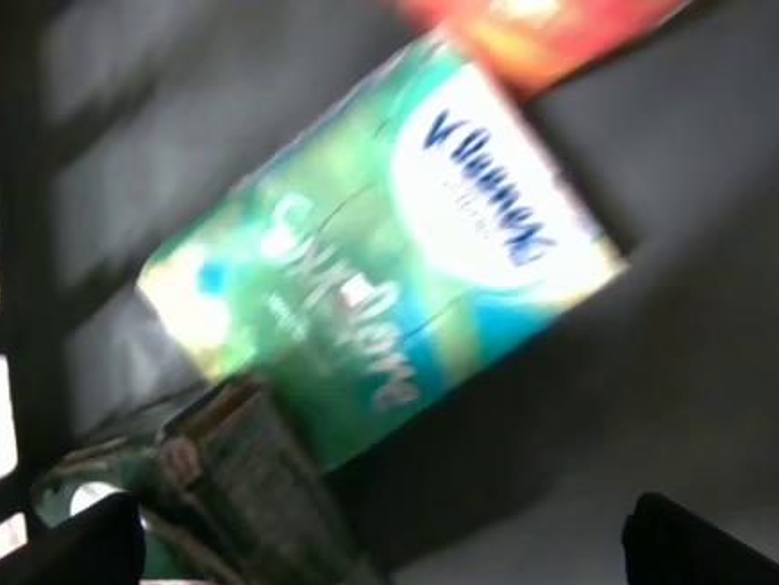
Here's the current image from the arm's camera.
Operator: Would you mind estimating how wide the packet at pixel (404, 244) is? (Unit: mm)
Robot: 68 mm
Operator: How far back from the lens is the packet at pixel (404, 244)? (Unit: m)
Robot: 0.101 m
